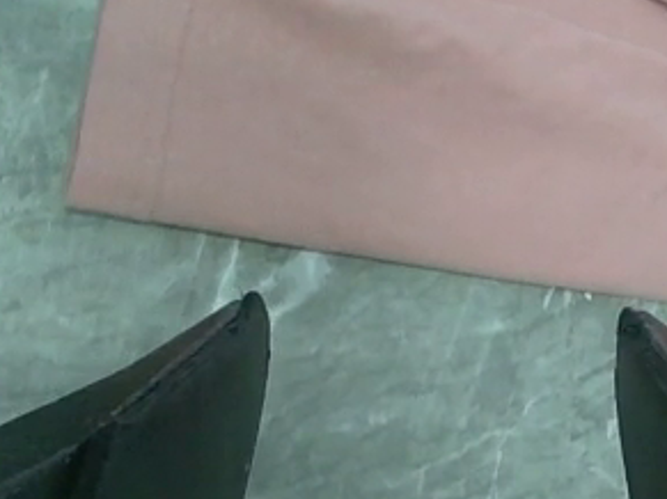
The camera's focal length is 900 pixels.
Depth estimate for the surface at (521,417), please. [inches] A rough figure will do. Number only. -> 14
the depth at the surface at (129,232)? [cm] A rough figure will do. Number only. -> 29
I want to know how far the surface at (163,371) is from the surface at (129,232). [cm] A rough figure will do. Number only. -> 18
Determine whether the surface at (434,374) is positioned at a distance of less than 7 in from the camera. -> No
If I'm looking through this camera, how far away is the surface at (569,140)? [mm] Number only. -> 349
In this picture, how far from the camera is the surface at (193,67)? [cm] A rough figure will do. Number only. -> 29
